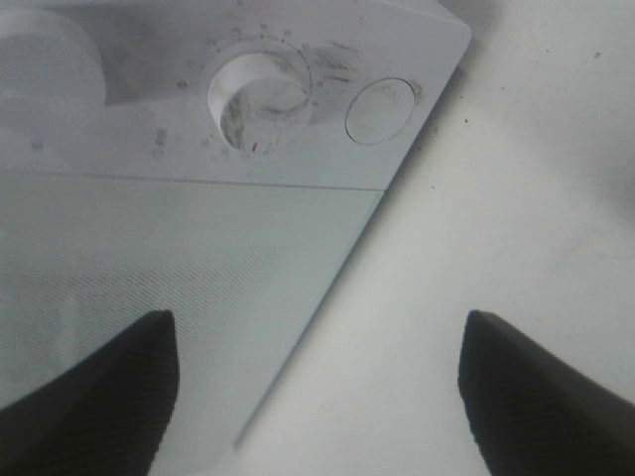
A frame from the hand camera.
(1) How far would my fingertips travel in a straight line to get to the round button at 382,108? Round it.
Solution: About 0.14 meters straight-line.
